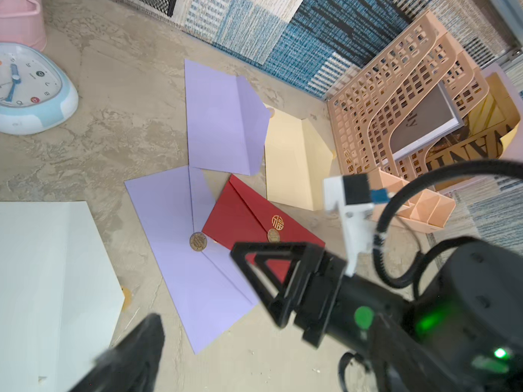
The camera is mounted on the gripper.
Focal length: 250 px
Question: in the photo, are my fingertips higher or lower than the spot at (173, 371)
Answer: higher

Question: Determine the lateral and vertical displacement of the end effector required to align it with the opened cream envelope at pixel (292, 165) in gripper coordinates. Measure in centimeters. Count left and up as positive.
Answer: [-4.6, -11.9]

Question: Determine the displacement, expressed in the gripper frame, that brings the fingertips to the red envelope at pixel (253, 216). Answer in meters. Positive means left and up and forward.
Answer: [+0.027, -0.147, +0.284]

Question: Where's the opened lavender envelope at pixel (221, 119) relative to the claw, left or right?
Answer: left

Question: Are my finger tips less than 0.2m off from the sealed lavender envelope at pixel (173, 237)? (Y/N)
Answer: N

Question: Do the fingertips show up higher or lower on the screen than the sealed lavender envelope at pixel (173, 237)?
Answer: lower

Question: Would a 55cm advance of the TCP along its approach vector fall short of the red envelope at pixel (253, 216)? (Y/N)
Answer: N

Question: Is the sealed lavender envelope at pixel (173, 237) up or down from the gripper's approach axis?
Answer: down

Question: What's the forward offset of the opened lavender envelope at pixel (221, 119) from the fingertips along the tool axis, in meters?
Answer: 0.400

